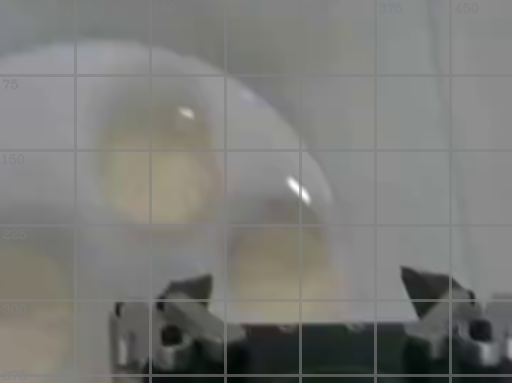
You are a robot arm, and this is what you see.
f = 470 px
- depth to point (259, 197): 0.369 m
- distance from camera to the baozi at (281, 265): 0.369 m
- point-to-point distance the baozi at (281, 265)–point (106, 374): 0.146 m
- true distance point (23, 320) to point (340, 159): 0.282 m
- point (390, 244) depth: 0.440 m
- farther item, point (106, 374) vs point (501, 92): Point (501, 92)
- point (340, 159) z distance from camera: 0.430 m
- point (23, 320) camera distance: 0.273 m
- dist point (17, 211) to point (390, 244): 0.315 m
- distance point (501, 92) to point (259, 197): 0.280 m
